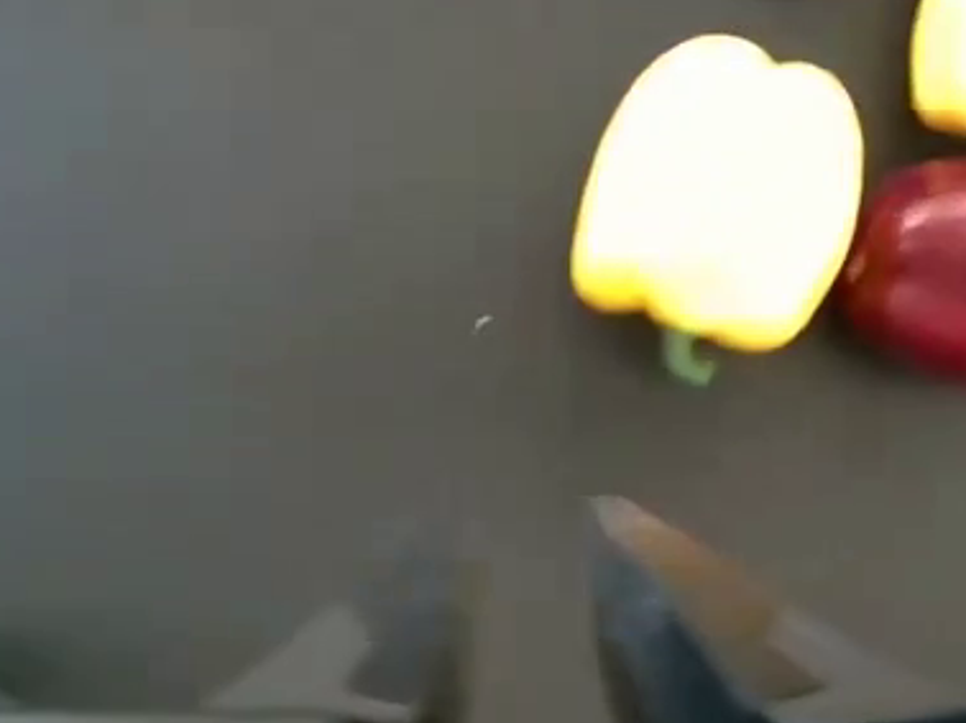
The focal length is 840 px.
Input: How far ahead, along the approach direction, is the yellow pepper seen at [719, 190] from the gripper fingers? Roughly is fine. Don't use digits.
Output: Thirteen centimetres.
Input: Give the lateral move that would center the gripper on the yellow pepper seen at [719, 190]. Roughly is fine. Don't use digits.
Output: Right by six centimetres.
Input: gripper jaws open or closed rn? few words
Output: Open, with a gap between
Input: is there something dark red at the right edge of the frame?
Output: Yes, a shiny dark red item is partly in view at the right edge.
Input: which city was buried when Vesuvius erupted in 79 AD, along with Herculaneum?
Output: Pompeii
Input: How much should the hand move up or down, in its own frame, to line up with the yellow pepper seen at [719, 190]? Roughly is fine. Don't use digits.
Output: Up by three centimetres.
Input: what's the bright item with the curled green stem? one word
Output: Pepper
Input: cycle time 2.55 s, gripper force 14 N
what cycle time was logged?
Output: The logged cycle time was 2.55 s.
